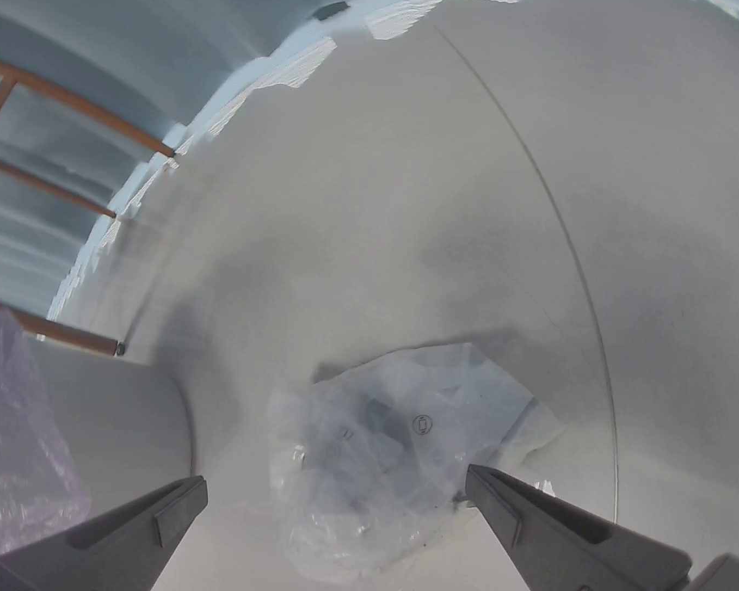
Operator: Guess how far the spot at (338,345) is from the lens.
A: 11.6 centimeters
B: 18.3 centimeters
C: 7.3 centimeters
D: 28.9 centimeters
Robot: B
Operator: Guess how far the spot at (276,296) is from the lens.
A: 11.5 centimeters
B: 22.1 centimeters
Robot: B
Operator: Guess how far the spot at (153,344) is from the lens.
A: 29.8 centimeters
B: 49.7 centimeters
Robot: A
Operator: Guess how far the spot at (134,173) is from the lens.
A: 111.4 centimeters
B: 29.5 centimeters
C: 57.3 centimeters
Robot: C
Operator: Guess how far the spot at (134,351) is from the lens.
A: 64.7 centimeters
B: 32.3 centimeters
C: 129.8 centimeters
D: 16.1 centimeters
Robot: B
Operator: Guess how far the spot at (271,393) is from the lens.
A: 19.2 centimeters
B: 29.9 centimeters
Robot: A
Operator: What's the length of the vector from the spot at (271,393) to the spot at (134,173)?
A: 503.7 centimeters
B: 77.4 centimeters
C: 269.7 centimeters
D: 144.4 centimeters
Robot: B
